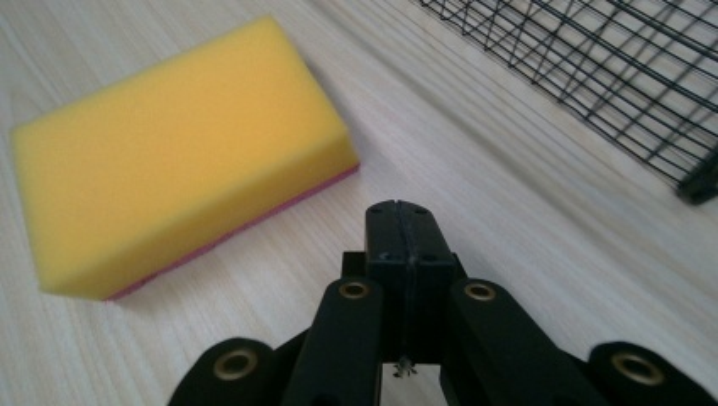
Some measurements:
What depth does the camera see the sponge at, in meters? Approximately 0.126 m.
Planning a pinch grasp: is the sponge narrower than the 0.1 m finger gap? Yep.
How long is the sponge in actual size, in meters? Approximately 0.108 m.
